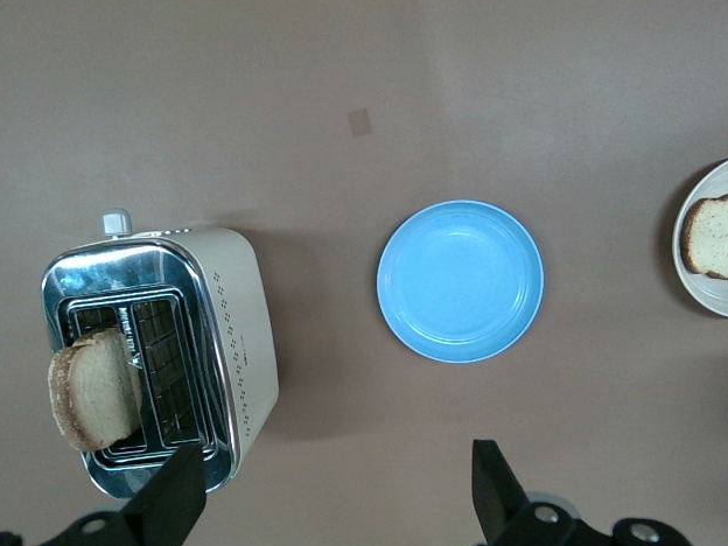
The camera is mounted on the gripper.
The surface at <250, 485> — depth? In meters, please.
0.622
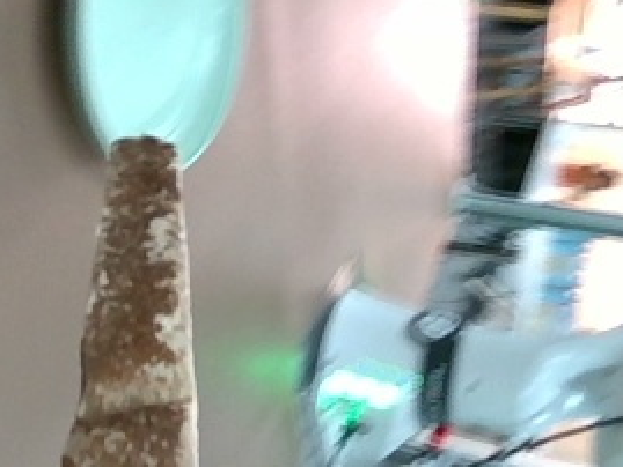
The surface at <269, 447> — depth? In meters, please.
0.960
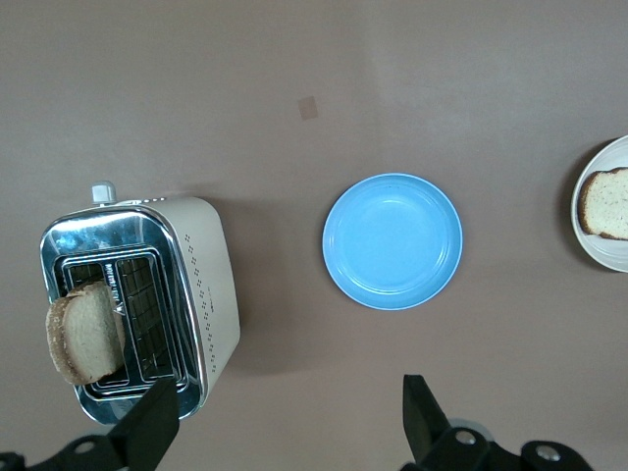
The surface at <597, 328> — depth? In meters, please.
0.581
